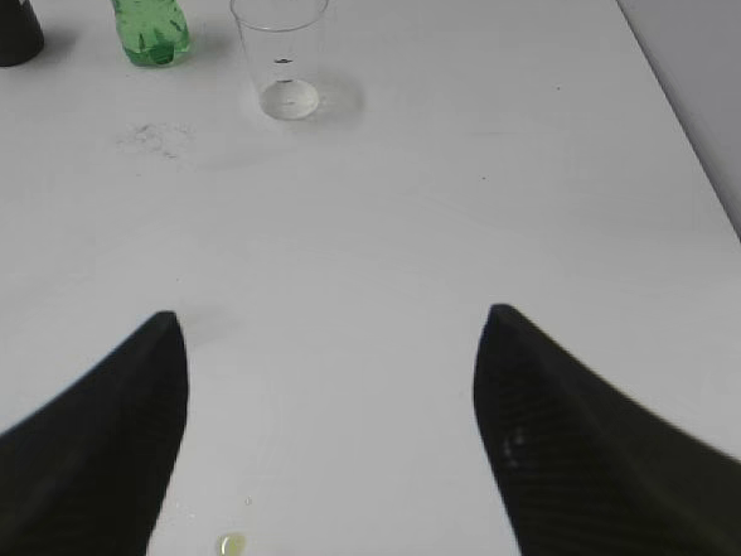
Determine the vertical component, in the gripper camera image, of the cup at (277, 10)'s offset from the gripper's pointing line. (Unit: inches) 1.1 inches up.
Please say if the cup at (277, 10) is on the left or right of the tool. Left.
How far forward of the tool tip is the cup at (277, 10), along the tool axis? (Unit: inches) 16.6 inches.
